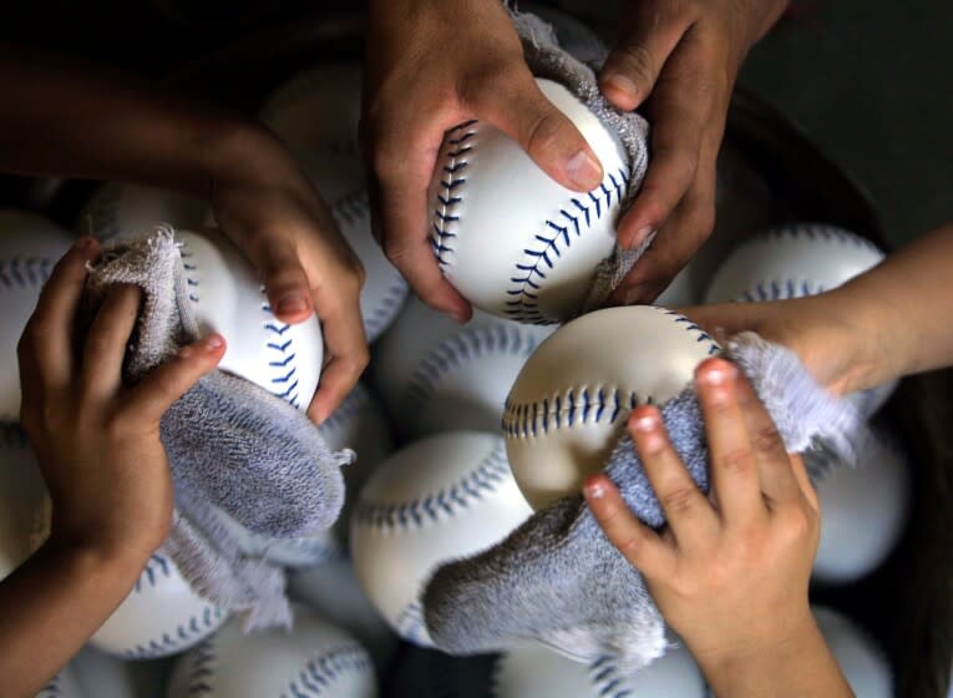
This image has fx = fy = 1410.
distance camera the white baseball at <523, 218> about 43.5 centimeters
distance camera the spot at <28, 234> about 56.1 centimeters
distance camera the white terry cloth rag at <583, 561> about 40.7 centimeters
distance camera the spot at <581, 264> about 44.6 centimeters
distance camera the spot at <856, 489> about 55.9 centimeters
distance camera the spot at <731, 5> about 50.3 centimeters
